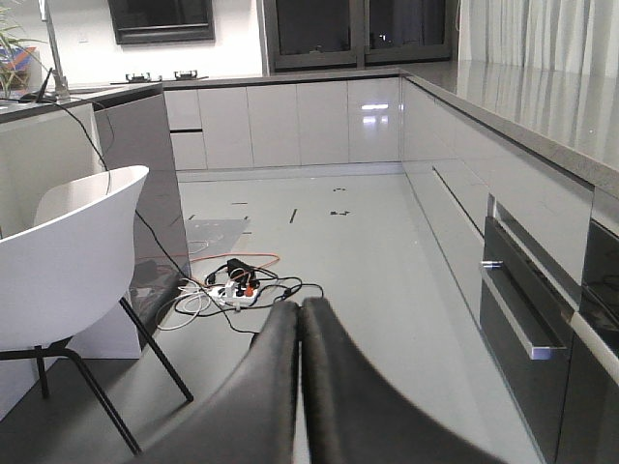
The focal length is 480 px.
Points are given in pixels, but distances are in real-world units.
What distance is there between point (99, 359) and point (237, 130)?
6.243ft

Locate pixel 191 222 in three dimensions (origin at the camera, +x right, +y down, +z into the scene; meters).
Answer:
(-0.700, 0.080, 3.140)

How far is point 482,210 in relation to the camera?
1355 mm

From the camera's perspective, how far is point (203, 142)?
4089mm

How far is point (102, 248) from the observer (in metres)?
1.073

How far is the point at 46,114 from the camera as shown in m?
1.318

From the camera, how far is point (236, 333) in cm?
187.1

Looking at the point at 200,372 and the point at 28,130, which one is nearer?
the point at 28,130

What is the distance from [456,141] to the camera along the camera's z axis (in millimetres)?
1628

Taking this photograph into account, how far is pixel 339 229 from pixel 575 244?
1589 millimetres

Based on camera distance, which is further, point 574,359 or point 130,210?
point 130,210

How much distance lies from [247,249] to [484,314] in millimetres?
1166

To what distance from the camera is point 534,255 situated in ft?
3.261

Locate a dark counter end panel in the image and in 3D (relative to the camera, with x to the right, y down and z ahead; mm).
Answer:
(161,155), at (-585, -238, 2054)

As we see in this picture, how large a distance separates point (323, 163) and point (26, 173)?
214.7cm

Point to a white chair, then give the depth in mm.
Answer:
(68, 251), 973 mm

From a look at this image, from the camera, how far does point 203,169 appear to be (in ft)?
13.670

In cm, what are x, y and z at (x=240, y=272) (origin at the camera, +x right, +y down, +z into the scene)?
(-27.3, 29.3, 227.7)

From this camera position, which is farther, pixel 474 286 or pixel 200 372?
pixel 200 372
